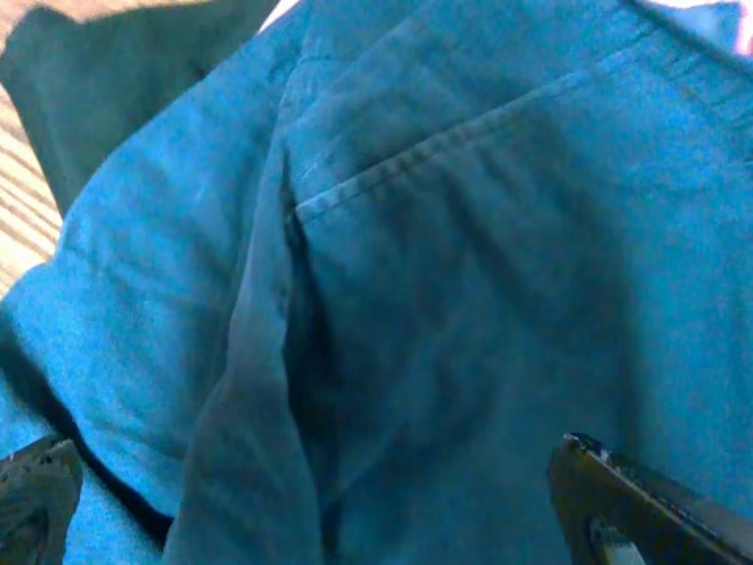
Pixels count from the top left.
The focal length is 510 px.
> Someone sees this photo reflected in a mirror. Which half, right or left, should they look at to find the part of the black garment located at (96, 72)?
Right.
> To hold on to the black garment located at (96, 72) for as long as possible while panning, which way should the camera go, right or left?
Left.
